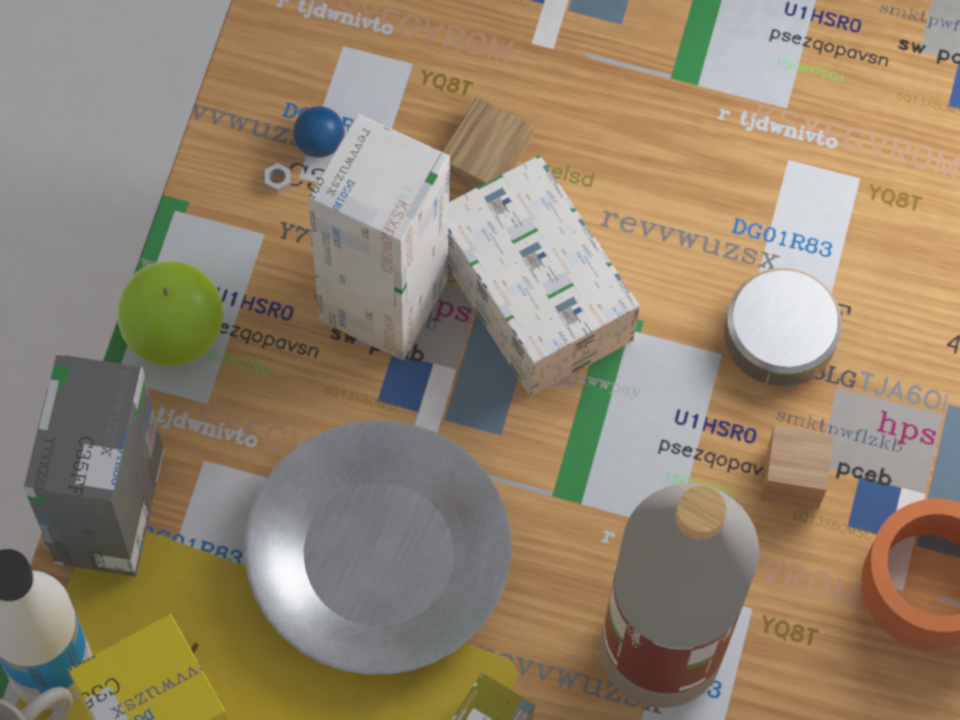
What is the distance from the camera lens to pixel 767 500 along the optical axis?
6.614 ft

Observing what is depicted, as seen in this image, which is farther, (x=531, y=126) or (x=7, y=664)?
(x=531, y=126)

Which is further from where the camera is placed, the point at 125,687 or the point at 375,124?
the point at 375,124

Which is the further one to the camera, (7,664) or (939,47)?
(939,47)

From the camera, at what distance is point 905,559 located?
200.2 centimetres

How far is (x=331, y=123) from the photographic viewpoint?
2.084 m

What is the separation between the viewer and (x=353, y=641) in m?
1.959

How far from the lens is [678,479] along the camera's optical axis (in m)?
2.022

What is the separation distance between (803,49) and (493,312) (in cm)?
35.1

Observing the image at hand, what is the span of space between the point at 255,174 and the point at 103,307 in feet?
2.733

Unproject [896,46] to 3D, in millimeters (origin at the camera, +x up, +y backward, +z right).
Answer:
(246, -2160, 327)

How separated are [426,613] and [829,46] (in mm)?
562

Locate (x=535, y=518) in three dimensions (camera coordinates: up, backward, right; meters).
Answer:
(-0.116, -2.009, 0.041)

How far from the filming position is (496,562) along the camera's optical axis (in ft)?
6.474

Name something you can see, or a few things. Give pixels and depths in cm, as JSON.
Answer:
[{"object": "bottle", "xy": [37, 630], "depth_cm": 180.3}, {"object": "nut", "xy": [279, 186], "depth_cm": 209.3}]

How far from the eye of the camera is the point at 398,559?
1989 mm

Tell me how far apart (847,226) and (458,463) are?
36.0 cm

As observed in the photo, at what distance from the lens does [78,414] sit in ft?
6.077
